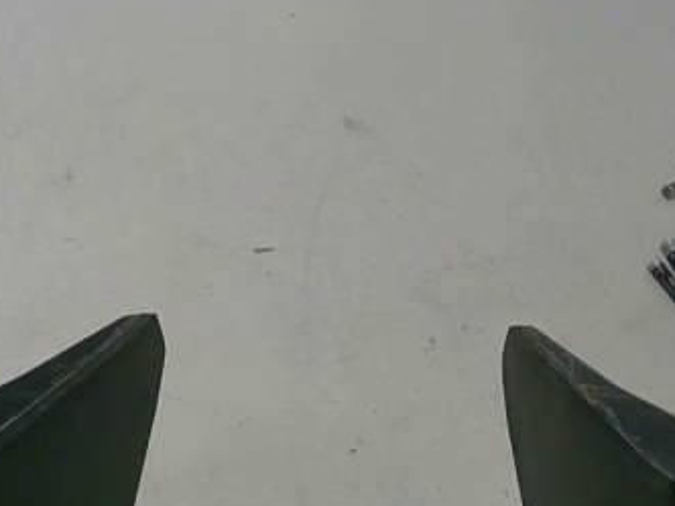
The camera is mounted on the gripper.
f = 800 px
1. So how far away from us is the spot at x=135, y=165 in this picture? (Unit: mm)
494 millimetres
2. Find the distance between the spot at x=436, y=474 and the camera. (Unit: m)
0.418 metres
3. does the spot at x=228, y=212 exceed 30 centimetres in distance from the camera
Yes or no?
yes
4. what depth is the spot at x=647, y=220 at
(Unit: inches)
22.2 inches
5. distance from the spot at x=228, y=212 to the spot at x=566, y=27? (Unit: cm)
36.6 centimetres
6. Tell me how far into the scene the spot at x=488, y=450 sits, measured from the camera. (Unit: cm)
43.4 centimetres
